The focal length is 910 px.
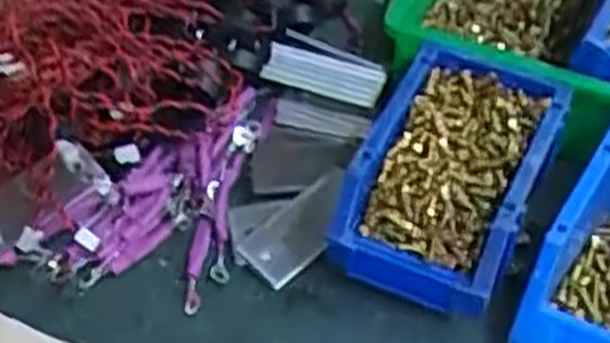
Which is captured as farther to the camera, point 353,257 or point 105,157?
point 105,157

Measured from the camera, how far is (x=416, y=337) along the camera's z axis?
1.715 ft

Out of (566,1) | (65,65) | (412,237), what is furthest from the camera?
(566,1)

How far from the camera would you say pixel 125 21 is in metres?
0.636

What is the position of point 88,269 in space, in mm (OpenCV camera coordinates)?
(-130, 59, 558)

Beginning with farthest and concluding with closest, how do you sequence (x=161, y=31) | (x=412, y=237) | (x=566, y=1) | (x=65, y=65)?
(x=566, y=1) > (x=161, y=31) > (x=65, y=65) > (x=412, y=237)

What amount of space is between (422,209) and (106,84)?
214mm

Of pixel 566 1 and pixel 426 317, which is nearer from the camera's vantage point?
pixel 426 317

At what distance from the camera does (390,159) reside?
0.544m

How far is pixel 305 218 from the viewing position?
0.575 metres

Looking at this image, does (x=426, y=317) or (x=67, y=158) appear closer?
(x=426, y=317)

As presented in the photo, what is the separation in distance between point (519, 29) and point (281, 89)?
0.186 metres

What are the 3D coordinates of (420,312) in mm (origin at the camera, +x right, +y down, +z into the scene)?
(68, 83, 531)

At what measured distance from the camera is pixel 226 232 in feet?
1.897

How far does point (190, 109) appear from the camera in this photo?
1.863 ft

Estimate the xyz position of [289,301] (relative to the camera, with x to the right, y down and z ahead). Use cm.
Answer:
(-0.9, 7.8, 54.6)

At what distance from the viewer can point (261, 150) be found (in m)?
0.622

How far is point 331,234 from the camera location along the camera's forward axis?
20.89 inches

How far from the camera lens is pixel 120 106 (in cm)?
57.3

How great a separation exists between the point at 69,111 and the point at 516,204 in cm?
27.5

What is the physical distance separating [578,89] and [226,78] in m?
0.234

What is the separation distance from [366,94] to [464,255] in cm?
17.8

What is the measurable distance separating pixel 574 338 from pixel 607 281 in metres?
0.064
